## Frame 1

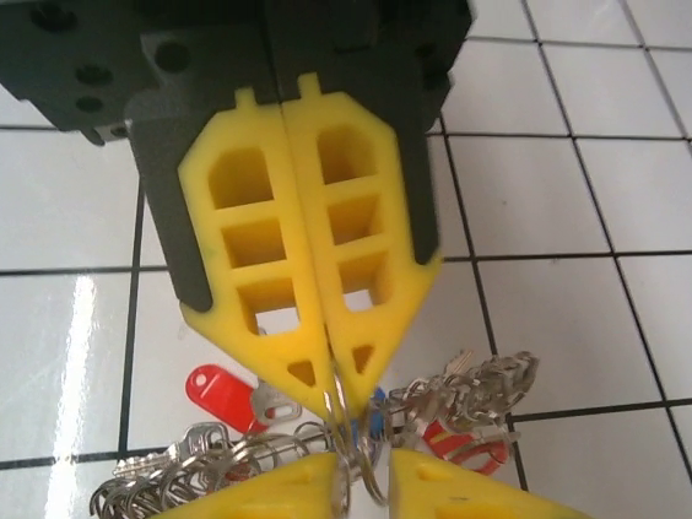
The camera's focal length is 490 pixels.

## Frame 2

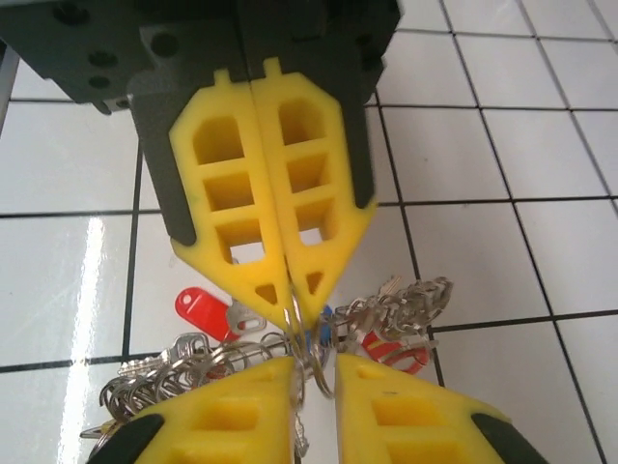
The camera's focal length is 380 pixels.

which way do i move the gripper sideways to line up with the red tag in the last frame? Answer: left
